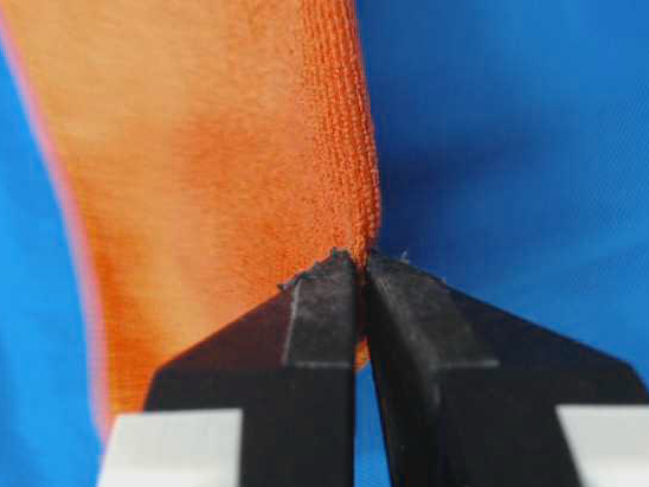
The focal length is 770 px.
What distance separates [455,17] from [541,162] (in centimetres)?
6.0

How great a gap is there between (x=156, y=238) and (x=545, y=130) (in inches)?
5.28

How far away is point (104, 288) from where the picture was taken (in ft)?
0.85

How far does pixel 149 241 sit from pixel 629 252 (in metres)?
0.16

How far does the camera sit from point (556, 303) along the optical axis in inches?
9.69

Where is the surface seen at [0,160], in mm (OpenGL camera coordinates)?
(-118, 30, -278)

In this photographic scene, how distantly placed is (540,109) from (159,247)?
136mm

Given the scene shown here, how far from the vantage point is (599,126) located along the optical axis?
25.7cm

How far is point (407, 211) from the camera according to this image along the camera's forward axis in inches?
10.13

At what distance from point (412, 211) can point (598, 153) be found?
2.51 inches

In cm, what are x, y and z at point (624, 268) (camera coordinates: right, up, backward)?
(9.6, -0.8, -24.7)

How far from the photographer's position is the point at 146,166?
256 millimetres

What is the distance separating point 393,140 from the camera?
0.26m

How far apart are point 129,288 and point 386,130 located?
0.10 meters

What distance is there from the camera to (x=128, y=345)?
0.830 feet

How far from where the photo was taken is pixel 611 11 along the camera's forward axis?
0.26 m

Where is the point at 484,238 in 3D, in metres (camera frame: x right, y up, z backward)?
(0.052, 0.002, -0.253)

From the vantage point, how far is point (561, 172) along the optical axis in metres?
0.26
